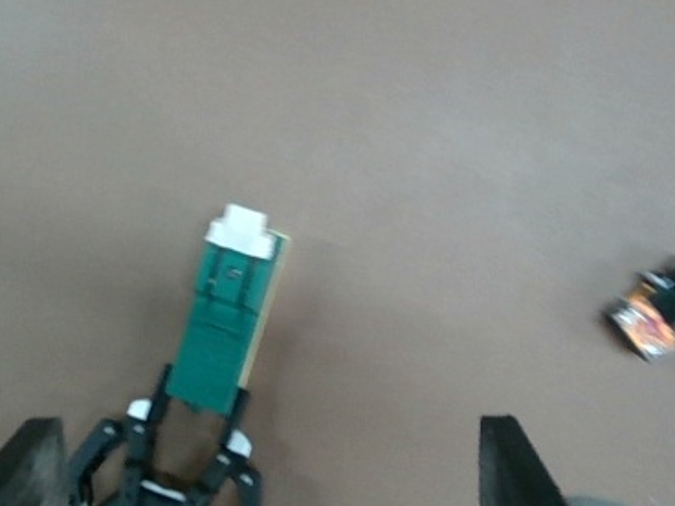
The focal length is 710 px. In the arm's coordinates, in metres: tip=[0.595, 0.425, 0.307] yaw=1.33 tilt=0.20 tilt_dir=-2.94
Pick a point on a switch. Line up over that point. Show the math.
Switch: at (224, 314)
Going straight down, the gripper lands at: (338, 300)
Gap right in the picture: about -0.071 m
Gap up in the picture: about -0.006 m
Picture right, in the arm's axes = (cos(yaw), sin(yaw)) = (cos(1.33), sin(1.33)) = (0.238, 0.971)
Picture up, in the arm's axes = (-sin(yaw), cos(yaw)) = (-0.971, 0.238)
Move = gap right * picture right + gap up * picture up = -0.071 * (0.238, 0.971) + (-0.006) * (-0.971, 0.238) = (-0.011, -0.070) m
Goal = tip + move = (0.595, 0.425) + (-0.011, -0.070) = (0.584, 0.355) m
Distance to move = sqrt((-0.011)^2 + (-0.070)^2) = 0.071 m
Already lined up (within 0.02 m)? 0.071 >= 0.02, so no
